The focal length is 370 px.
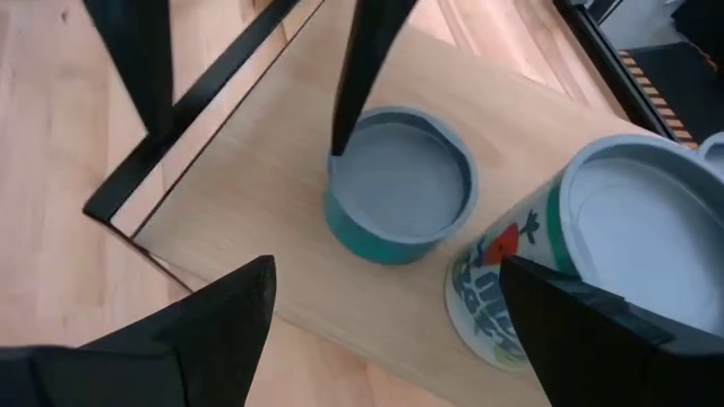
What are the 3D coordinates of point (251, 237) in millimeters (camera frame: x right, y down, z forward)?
(-49, 15, 167)

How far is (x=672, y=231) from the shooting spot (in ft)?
0.36

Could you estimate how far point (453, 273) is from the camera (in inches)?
6.52

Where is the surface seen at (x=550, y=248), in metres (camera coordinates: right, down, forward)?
(0.052, 0.012, 0.099)

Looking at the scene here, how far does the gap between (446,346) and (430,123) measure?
0.326 feet

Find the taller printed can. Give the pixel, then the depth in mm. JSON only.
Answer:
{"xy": [489, 296], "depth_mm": 130}

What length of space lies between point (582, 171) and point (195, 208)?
0.508 ft

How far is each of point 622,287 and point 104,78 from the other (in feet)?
1.46

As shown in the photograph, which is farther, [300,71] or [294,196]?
[300,71]

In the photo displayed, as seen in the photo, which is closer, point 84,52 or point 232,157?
point 232,157

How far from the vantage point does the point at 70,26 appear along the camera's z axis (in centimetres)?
38.3

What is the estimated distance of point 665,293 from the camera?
0.334 ft

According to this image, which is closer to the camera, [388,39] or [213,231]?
[388,39]

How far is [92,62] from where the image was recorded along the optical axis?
0.37m

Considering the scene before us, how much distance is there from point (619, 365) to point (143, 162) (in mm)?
155

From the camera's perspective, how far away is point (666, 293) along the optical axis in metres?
0.10

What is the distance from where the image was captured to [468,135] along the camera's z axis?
8.21 inches

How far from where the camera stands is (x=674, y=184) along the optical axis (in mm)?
115

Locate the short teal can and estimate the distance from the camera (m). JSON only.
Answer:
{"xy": [398, 185], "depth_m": 0.161}
